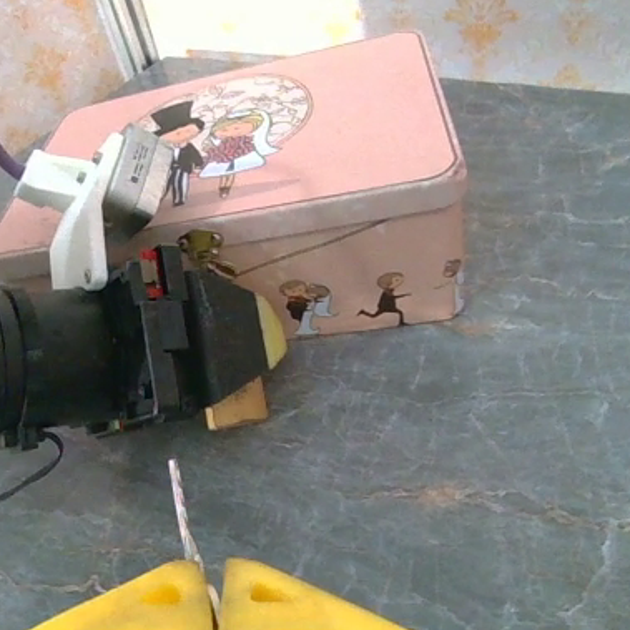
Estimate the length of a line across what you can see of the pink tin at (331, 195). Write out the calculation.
Actual size ≈ 15.4 cm
Opposite edges: (128, 242), (463, 166)
Size in the image = √((463 - 128)² + (242 - 166)²) = 344 px
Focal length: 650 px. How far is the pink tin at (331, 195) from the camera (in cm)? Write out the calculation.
Distance = focal length · actual size / size in the image = 650 · 15.4 / 344 = 29.1 cm
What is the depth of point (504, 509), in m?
0.256
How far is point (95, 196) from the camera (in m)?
0.270
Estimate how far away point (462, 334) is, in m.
0.325
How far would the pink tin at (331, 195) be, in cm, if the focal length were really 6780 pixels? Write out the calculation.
Distance = focal length · actual size / size in the image = 6780 · 15.4 / 344 = 303.5 cm
